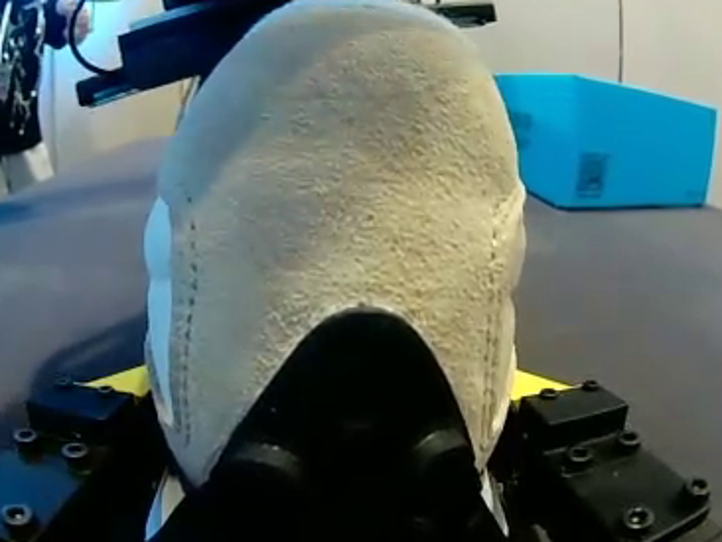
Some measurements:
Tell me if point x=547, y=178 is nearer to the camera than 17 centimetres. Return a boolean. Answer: false
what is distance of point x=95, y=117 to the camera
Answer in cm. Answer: Close to 157.5 centimetres.
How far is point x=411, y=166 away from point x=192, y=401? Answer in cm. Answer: Best guess: 5.4 centimetres.
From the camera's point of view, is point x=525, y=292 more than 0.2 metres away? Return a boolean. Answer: true
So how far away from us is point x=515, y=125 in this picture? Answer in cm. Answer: The depth is 47.2 centimetres.
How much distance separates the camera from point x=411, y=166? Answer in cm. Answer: Estimated at 6.4 centimetres.
